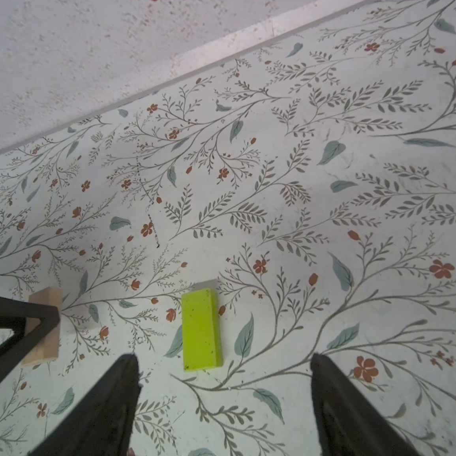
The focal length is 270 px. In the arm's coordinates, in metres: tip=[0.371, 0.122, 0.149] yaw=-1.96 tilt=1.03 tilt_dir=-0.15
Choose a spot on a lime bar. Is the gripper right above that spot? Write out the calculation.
Lime bar: pixel (202, 346)
Going straight down, the gripper lands at: (286, 374)
Offset right in the picture ~ -0.064 m
Offset up in the picture ~ 0.020 m
Picture right, in the arm's axes = (cos(yaw), sin(yaw)) = (cos(-1.96), sin(-1.96)) = (-0.379, -0.925)
Picture up, in the arm's axes = (-sin(yaw), cos(yaw)) = (0.925, -0.379)
Move = offset right * picture right + offset up * picture up = -0.064 * (-0.379, -0.925) + 0.020 * (0.925, -0.379) = (0.043, 0.052) m
New position = tip + move = (0.371, 0.122) + (0.043, 0.052) = (0.414, 0.174) m
Length of the move = sqrt(0.043**2 + 0.052**2) = 0.067 m
Lined up (within 0.02 m)? 0.067 >= 0.02, so no
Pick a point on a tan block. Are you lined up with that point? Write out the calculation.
Tan block: pixel (44, 353)
Going straight down, the gripper lands at: (286, 374)
Offset right in the picture ~ -0.193 m
Offset up in the picture ~ 0.017 m
Picture right, in the arm's axes = (cos(yaw), sin(yaw)) = (cos(-1.96), sin(-1.96)) = (-0.379, -0.925)
Picture up, in the arm's axes = (-sin(yaw), cos(yaw)) = (0.925, -0.379)
Move = offset right * picture right + offset up * picture up = -0.193 * (-0.379, -0.925) + 0.017 * (0.925, -0.379) = (0.089, 0.172) m
New position = tip + move = (0.371, 0.122) + (0.089, 0.172) = (0.460, 0.294) m
Length of the move = sqrt(0.089**2 + 0.172**2) = 0.194 m
Lined up (within 0.02 m)? 0.194 >= 0.02, so no
